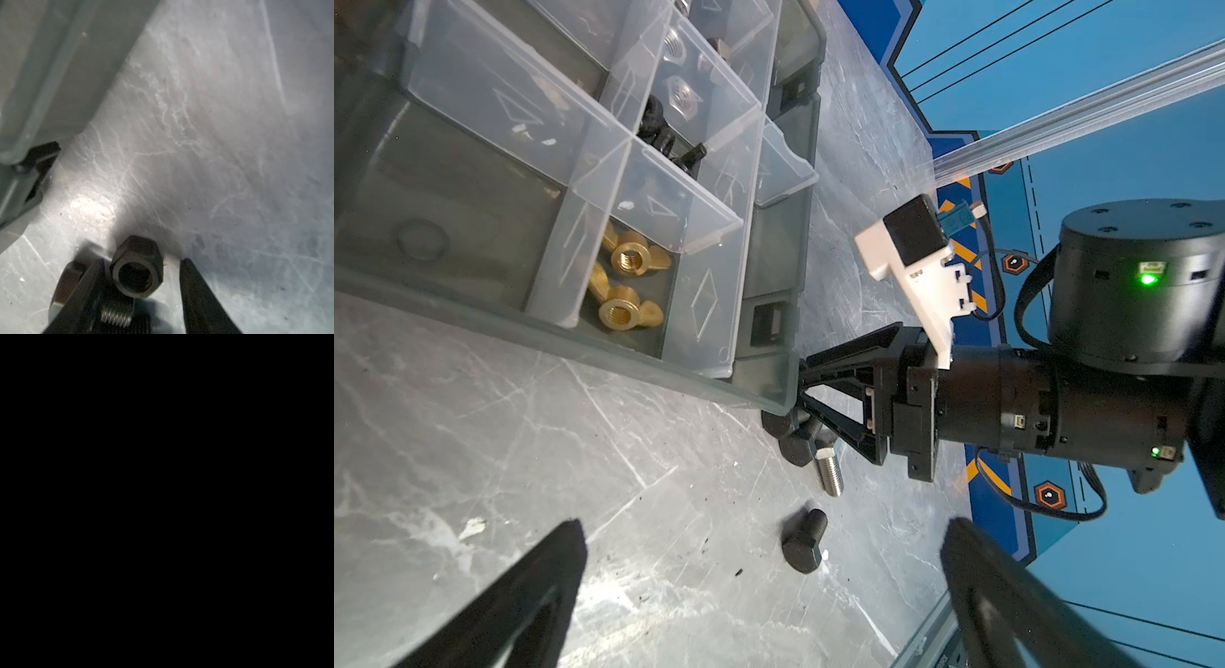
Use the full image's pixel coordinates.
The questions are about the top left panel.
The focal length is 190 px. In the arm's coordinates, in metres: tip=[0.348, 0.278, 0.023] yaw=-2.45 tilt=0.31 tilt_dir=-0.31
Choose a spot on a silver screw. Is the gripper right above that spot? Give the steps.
Silver screw: pixel (116, 313)
Going straight down, the gripper lands at: (140, 266)
Gap right in the image ≈ -0.010 m
Gap up in the image ≈ -0.020 m
Image right, in the arm's axes = (cos(yaw), sin(yaw)) = (cos(-2.45), sin(-2.45)) = (-0.770, -0.638)
Image up, in the arm's axes = (-sin(yaw), cos(yaw)) = (0.638, -0.770)
Move = gap right × image right + gap up × image up = -0.010 × (-0.770, -0.638) + (-0.020) × (0.638, -0.770) = (-0.005, 0.022) m
Goal = tip + move = (0.348, 0.278) + (-0.005, 0.022) = (0.343, 0.300) m
Length of the move = √((-0.005)² + 0.022²) = 0.023 m
Lined up (within 0.02 m)? 0.023 ≥ 0.02, so no
